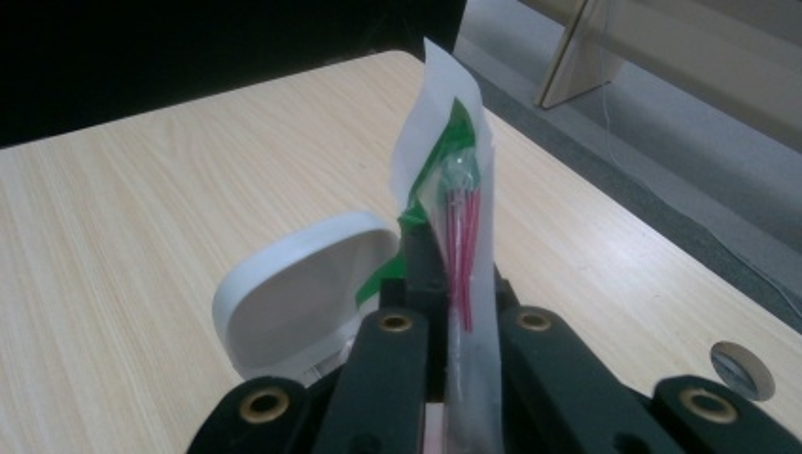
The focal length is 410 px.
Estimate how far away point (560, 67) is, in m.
1.613
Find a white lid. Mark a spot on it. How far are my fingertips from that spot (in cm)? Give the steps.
Where the fingertips would meet: at (432, 251), depth: about 11.2 cm
White lid: at (284, 314), depth: about 15.1 cm
Forward = object depth - fingertip depth = 15.1 - 11.2 = 3.9 cm
Right of the fingertips: about -5.1 cm
Down from the fingertips: about 2.6 cm
Distance = sqrt(forward^2 + right^2 + down^2) = sqrt(3.9^2 + (-5.1)^2 + 2.6^2) = 6.9 cm
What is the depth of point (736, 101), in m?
1.283
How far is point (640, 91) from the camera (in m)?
1.993
